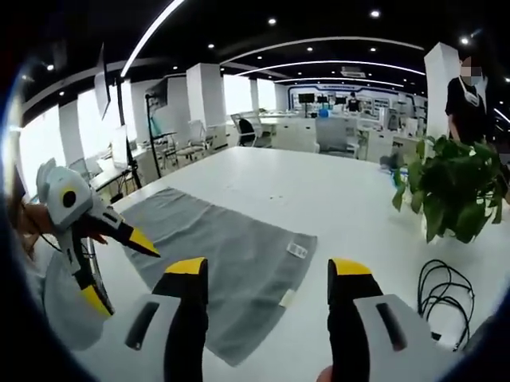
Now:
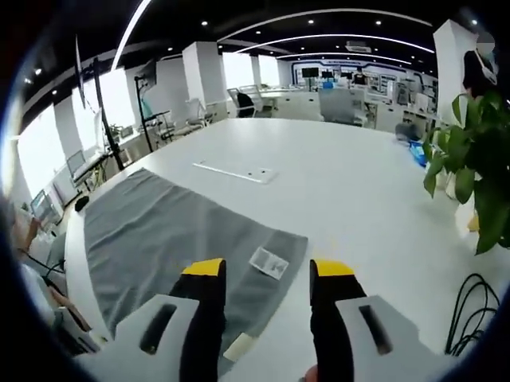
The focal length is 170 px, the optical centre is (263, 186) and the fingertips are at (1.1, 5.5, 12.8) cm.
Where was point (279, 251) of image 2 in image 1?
[301, 244]
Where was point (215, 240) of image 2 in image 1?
[259, 240]
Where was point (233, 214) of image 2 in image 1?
[266, 224]
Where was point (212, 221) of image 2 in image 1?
[254, 228]
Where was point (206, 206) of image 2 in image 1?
[246, 219]
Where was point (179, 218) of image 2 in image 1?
[227, 227]
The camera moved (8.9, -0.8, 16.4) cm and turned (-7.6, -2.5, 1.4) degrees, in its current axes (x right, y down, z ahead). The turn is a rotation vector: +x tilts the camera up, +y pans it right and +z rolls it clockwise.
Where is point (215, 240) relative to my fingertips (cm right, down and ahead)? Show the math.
Match in image 1: (259, 240)
Lens distortion: too large to triangulate
Depth ≈ 25.5 cm
Right of the camera ≈ -7.7 cm
Down from the camera ≈ 8.8 cm
From the fingertips = (right, down, depth) - fingertips = (-7.7, 8.8, 25.5) - (1.1, 5.5, 12.8) = (-8.8, 3.3, 12.7) cm
Is that point where the fingertips would close? no
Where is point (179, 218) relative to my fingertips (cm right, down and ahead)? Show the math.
Match in image 1: (227, 227)
Lens distortion: too large to triangulate
Depth ≈ 30.6 cm
Right of the camera ≈ -16.9 cm
Down from the camera ≈ 6.5 cm
From the fingertips = (right, down, depth) - fingertips = (-16.9, 6.5, 30.6) - (1.1, 5.5, 12.8) = (-18.0, 1.0, 17.8) cm
Is that point where the fingertips would close? no
